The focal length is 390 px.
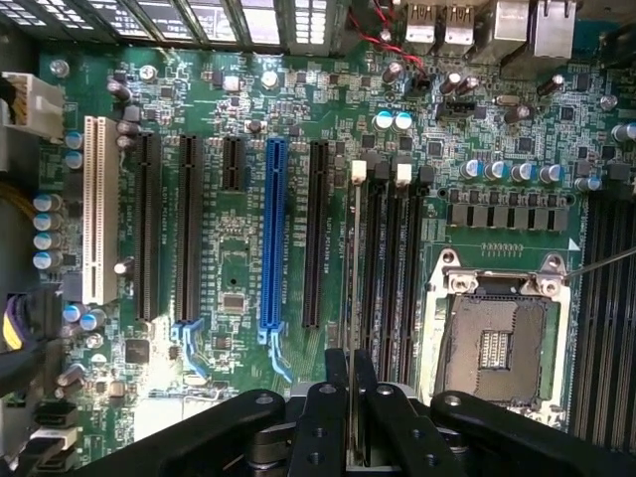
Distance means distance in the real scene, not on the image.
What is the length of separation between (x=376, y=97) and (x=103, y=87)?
0.434 ft

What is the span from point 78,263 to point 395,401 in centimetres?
16.9

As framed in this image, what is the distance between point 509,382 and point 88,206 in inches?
8.80

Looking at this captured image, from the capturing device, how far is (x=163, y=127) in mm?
190

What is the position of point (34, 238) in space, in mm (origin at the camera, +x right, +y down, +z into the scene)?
(-133, -2, 182)

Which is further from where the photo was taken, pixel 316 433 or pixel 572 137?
pixel 572 137

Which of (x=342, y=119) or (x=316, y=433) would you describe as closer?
(x=316, y=433)

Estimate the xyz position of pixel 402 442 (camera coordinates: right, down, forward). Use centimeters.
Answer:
(1.8, 4.2, 8.1)

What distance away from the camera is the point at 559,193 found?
19.8 cm

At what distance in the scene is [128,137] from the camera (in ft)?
0.596

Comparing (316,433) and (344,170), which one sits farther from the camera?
(344,170)

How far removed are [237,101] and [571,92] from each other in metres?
0.168

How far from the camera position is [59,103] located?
183 mm

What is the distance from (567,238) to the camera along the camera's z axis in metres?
0.200

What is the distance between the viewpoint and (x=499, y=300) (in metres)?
0.199

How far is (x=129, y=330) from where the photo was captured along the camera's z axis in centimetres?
19.6

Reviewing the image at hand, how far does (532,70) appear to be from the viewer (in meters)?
0.180

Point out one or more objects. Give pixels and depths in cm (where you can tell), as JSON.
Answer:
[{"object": "ram", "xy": [356, 269]}, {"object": "empty processor socket", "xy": [498, 344], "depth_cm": 20.1}]
